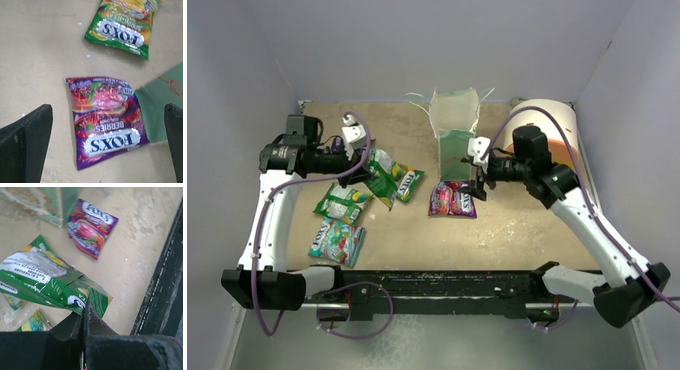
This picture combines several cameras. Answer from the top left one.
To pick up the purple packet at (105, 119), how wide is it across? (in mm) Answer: 122 millimetres wide.
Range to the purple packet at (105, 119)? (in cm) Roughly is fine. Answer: Estimated at 40 centimetres.
